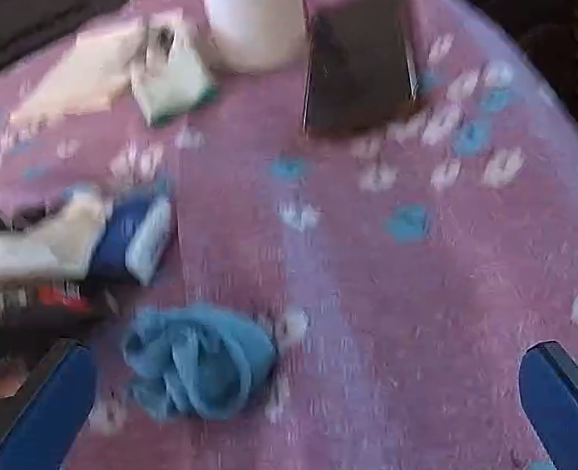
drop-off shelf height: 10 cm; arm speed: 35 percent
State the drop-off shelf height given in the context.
The drop-off shelf height is 10 cm.
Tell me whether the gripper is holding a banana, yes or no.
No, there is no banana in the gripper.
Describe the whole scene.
A crumpled light blue cloth lies on a purple-pink surface with a white and blue pattern. A dark flat rectangular object, a white rounded object and some pale cloth-like items are at the top, and a group of white, blue and dark items sits at the left. Two blue gripper tips show at the lower corners.
How distant is the point at (x=293, y=440) from the crumpled blue cloth @ (x=195, y=361)?
approx. 5.0 cm
the crumpled blue cloth @ (x=195, y=361) vs the point at (x=111, y=352), which is further away
the point at (x=111, y=352)
Please compare the point at (x=41, y=175) and the point at (x=269, y=469) and say which is nearer to the camera.
the point at (x=269, y=469)
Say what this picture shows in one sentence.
A blurry view from a gripper shows a crumpled blue cloth and several other items on a patterned purple-pink surface.
